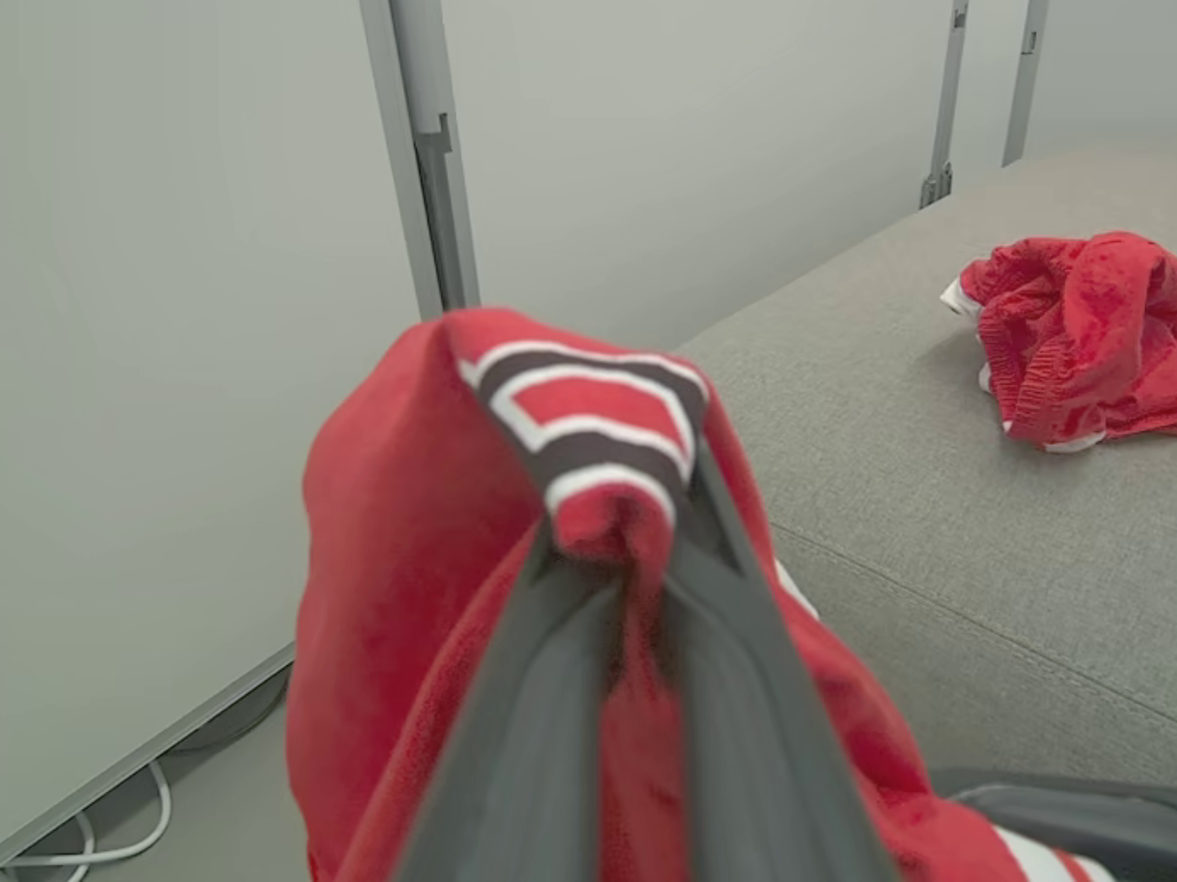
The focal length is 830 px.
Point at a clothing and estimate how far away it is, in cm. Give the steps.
Pixel: (1086, 309)
Edge pixels: (1072, 240), (1095, 441)
Apparent size = sqrt((1095 - 1072)^2 + (441 - 240)^2) = 202 px
Physical size: about 11.2 cm
Distance = focal length * physical size / apparent size = 830 * 11.2 / 202 = 46.0 cm
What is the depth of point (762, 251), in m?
1.201
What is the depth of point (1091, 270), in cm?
44.0
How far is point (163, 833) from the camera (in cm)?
68.8
